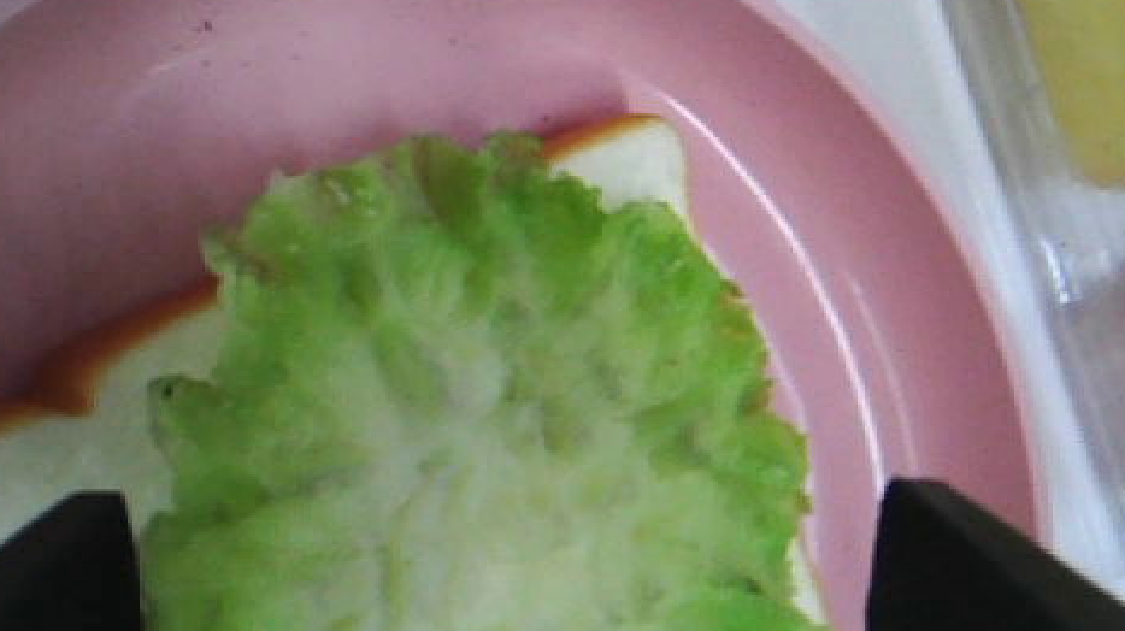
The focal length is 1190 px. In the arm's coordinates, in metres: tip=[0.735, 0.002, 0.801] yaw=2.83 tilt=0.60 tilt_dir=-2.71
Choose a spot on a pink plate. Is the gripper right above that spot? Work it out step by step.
Pink plate: pixel (32, 177)
Spot straight below the gripper: (355, 504)
Error right in the picture ≈ -0.039 m
Error up in the picture ≈ 0.042 m
Picture right, in the arm's axes = (cos(yaw), sin(yaw)) = (cos(2.83), sin(2.83)) = (-0.952, 0.307)
Picture up, in the arm's axes = (-sin(yaw), cos(yaw)) = (-0.307, -0.952)
Move = error right * picture right + error up * picture up = -0.039 * (-0.952, 0.307) + 0.042 * (-0.307, -0.952) = (0.024, -0.052) m
New position = tip + move = (0.735, 0.002) + (0.024, -0.052) = (0.759, -0.050) m
Distance to move = sqrt(0.024^2 + (-0.052)^2) = 0.057 m
Lined up (within 0.02 m)? 0.057 >= 0.02, so no
